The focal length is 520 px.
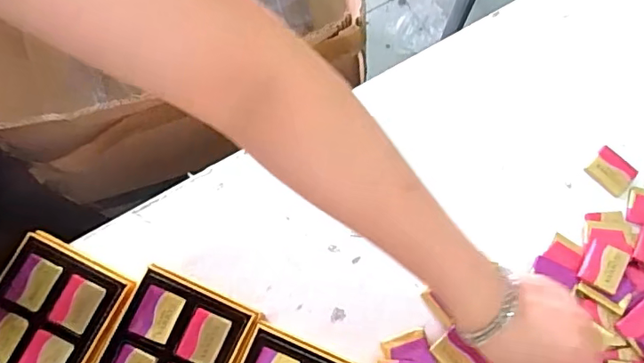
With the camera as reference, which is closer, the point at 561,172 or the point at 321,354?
the point at 321,354

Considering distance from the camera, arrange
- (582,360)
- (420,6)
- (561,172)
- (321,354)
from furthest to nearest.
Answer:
(420,6) → (561,172) → (321,354) → (582,360)

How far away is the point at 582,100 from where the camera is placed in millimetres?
493

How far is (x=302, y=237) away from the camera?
1.570 ft

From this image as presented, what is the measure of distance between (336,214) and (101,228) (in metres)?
0.26

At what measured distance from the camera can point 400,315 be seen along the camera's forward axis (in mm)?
449

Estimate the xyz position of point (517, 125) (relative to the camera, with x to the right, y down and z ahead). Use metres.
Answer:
(0.190, -0.054, 0.499)

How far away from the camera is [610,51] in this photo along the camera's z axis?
0.50 metres

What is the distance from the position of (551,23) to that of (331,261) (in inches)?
12.75

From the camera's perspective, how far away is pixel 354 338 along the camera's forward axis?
446 mm

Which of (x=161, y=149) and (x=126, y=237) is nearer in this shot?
(x=126, y=237)

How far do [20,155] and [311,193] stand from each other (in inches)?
14.54

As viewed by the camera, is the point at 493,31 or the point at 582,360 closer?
the point at 582,360

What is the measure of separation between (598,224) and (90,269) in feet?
1.45

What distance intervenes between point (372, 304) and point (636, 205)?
257 mm

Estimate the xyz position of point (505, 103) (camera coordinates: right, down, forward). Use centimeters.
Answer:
(17.9, -7.6, 50.2)

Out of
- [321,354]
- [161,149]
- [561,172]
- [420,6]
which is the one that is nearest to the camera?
[321,354]

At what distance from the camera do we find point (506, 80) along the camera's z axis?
50.6 centimetres

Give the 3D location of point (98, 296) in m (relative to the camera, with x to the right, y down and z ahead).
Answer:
(-0.184, 0.095, 0.443)

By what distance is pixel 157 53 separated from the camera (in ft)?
0.79

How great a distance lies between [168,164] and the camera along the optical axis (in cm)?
64.1

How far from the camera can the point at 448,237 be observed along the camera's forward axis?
0.34m

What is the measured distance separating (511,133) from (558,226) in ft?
0.33
